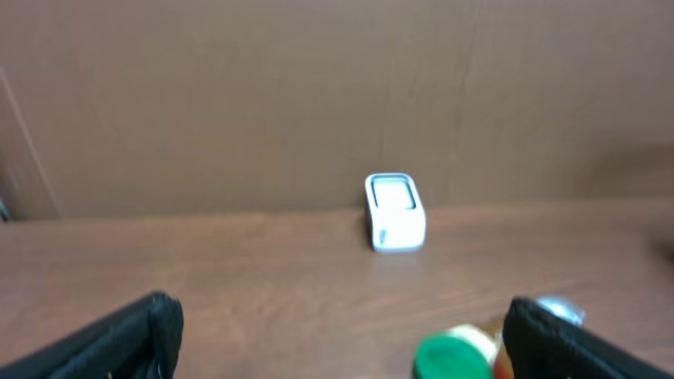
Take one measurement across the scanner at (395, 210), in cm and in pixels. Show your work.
Physical span ≈ 14.7 cm
Edges: (395, 173), (395, 252)
Apparent span = 252 − 173 = 79 px
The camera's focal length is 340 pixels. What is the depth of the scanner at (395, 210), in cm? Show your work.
Depth = focal length × physical span ÷ apparent span = 340 × 14.7 ÷ 79 = 63.3 cm
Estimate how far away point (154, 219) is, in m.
0.66
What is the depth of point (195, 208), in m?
0.70
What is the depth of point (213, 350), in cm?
40.6
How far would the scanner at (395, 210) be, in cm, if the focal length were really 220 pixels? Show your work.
Depth = focal length × physical span ÷ apparent span = 220 × 14.7 ÷ 79 = 40.9 cm
